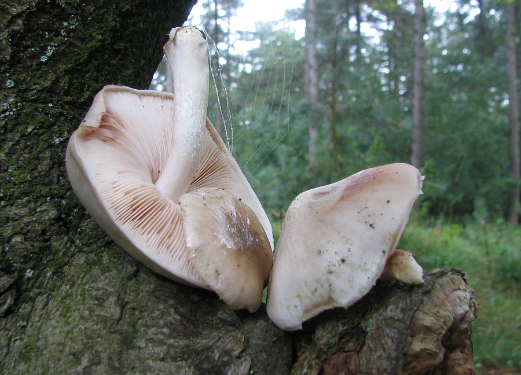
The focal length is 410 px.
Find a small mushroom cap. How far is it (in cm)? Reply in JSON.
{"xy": [339, 242], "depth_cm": 16.3}
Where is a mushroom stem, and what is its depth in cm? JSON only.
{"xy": [186, 108], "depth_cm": 18.9}
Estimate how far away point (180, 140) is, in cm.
18.9
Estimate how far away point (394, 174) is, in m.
0.173
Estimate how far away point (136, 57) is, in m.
0.218
